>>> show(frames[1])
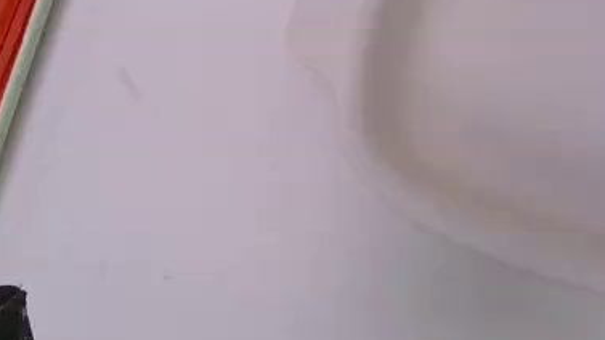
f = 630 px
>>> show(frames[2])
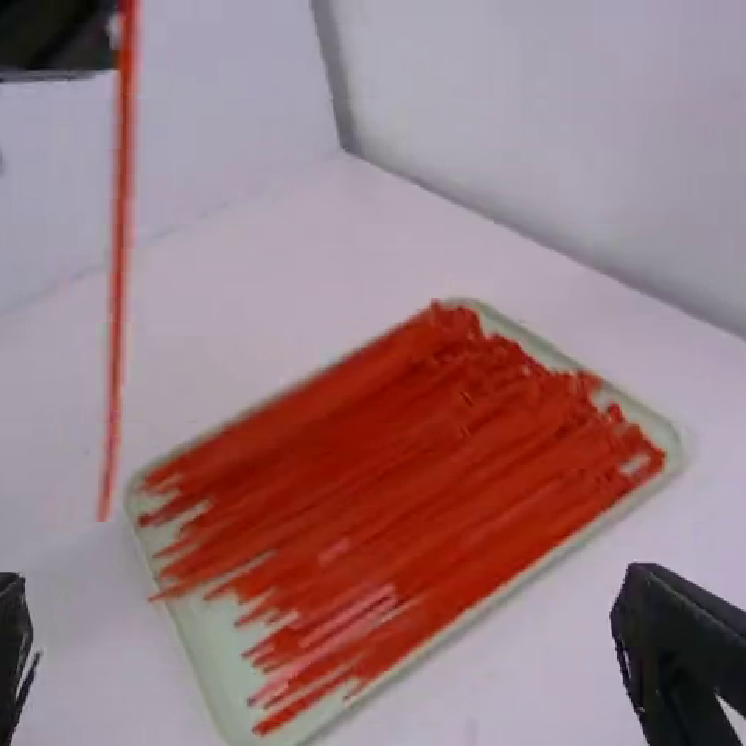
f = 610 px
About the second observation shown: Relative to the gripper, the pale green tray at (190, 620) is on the left.
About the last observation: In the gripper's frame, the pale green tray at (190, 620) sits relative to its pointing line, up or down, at 10.2 inches down.
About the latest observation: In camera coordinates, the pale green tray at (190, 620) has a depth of 16.4 inches.
